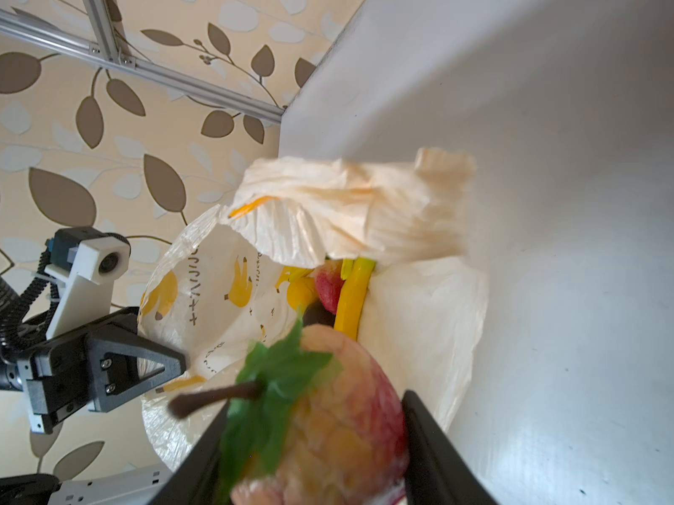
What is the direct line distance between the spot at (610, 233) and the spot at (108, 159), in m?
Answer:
approx. 0.894 m
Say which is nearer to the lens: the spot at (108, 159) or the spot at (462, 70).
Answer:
the spot at (462, 70)
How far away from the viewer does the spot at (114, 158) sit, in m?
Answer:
approx. 0.666 m
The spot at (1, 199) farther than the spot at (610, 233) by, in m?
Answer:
approx. 0.398 m
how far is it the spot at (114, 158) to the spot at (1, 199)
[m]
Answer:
approx. 0.224 m
